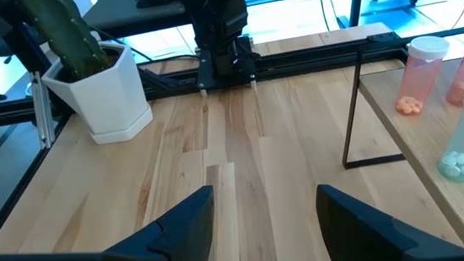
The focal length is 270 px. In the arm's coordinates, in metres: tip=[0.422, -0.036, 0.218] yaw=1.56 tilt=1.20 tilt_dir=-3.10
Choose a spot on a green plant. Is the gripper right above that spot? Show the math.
Green plant: at (51, 12)
Spot straight below the gripper: below the image
Error right in the image: about -0.269 m
Error up in the image: about 0.324 m
Image right, in the arm's axes = (cos(yaw), sin(yaw)) = (cos(1.56), sin(1.56)) = (0.011, 1.000)
Image up, in the arm's axes = (-sin(yaw), cos(yaw)) = (-1.000, 0.011)
Move = error right * image right + error up * image up = -0.269 * (0.011, 1.000) + 0.324 * (-1.000, 0.011) = (-0.327, -0.265) m
New position = tip + move = (0.422, -0.036) + (-0.327, -0.265) = (0.095, -0.301) m
Distance to move = sqrt((-0.327)^2 + (-0.265)^2) = 0.421 m
Lined up (within 0.02 m)? 0.421 >= 0.02, so no
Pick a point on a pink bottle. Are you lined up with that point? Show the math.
Pink bottle: at (428, 48)
Spot straight below the gripper: below the image
Error right in the image: about 0.129 m
Error up in the image: about 0.132 m
Image right, in the arm's axes = (cos(yaw), sin(yaw)) = (cos(1.56), sin(1.56)) = (0.011, 1.000)
Image up, in the arm's axes = (-sin(yaw), cos(yaw)) = (-1.000, 0.011)
Move = error right * image right + error up * image up = 0.129 * (0.011, 1.000) + 0.132 * (-1.000, 0.011) = (-0.131, 0.130) m
New position = tip + move = (0.422, -0.036) + (-0.131, 0.130) = (0.291, 0.094) m
Distance to move = sqrt((-0.131)^2 + 0.130^2) = 0.185 m
Lined up (within 0.02 m)? 0.185 >= 0.02, so no
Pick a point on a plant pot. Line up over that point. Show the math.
Plant pot: at (105, 97)
Spot straight below the gripper: below the image
Error right in the image: about -0.253 m
Error up in the image: about 0.317 m
Image right, in the arm's axes = (cos(yaw), sin(yaw)) = (cos(1.56), sin(1.56)) = (0.011, 1.000)
Image up, in the arm's axes = (-sin(yaw), cos(yaw)) = (-1.000, 0.011)
Move = error right * image right + error up * image up = -0.253 * (0.011, 1.000) + 0.317 * (-1.000, 0.011) = (-0.320, -0.250) m
New position = tip + move = (0.422, -0.036) + (-0.320, -0.250) = (0.102, -0.286) m
Distance to move = sqrt((-0.320)^2 + (-0.250)^2) = 0.406 m
Lined up already (within 0.02 m)? 0.406 >= 0.02, so no
